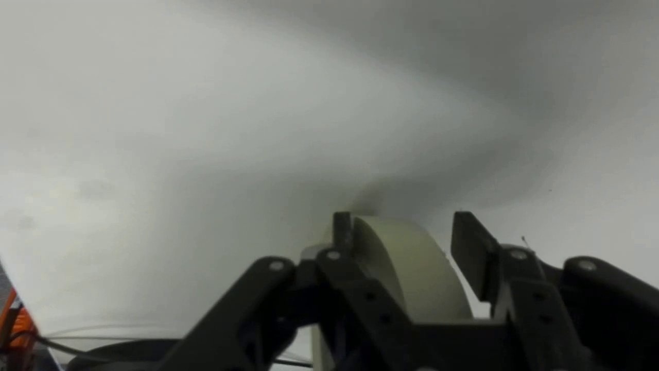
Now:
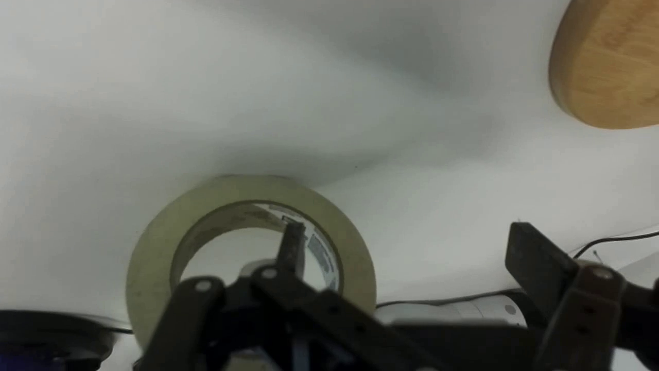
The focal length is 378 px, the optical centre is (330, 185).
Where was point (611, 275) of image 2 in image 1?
on the gripper
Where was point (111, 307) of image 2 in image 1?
hidden
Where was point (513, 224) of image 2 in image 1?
on the gripper
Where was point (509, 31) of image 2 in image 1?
out of view
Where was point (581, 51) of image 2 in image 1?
out of view
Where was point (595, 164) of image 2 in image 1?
out of view
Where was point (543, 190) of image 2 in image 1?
out of view
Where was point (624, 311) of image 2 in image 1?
on the gripper
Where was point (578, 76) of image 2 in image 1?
out of view
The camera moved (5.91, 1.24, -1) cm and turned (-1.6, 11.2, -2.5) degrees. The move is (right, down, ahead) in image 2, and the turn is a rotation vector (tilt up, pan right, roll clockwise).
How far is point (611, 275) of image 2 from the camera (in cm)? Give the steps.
Match in image 1: it moves with the camera, so can't triangulate
Depth by eye ≈ 11.3 cm
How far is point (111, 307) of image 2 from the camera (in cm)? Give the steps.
Match in image 1: hidden, so can't triangulate
Depth by eye ≈ 32.1 cm
